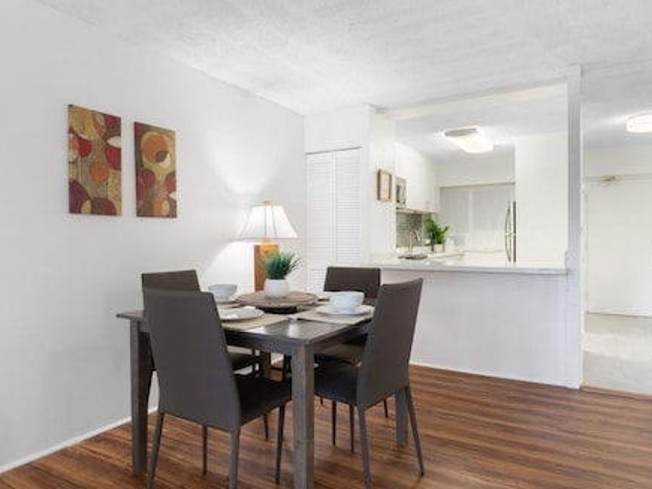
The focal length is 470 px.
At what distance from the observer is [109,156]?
275 centimetres

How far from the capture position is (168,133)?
3121mm

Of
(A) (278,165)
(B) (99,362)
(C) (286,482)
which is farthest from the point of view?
(A) (278,165)

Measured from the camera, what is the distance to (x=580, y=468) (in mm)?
2284

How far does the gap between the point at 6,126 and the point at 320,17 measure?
1712mm

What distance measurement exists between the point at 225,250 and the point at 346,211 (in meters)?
1.30

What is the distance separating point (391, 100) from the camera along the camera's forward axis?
13.8ft

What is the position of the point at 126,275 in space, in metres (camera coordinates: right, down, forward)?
(-1.23, 0.19, 2.87)

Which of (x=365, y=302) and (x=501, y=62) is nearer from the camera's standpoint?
(x=365, y=302)

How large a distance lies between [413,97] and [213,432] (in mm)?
3119

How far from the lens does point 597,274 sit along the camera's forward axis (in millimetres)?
6602

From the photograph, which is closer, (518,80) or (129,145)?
(129,145)

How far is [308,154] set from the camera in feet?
15.2

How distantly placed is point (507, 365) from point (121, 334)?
9.39 ft

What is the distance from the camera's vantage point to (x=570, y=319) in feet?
11.5

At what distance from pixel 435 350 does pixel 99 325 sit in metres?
2.66

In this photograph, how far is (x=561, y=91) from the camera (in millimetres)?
3871

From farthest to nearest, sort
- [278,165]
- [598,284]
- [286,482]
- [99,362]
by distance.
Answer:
1. [598,284]
2. [278,165]
3. [99,362]
4. [286,482]

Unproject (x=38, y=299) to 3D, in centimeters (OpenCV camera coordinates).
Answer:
(-149, 29, 240)

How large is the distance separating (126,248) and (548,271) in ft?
9.69

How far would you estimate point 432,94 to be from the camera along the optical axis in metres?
4.08

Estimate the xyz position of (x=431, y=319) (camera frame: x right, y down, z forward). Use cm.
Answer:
(90, 64, 405)

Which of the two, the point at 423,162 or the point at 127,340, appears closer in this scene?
the point at 127,340
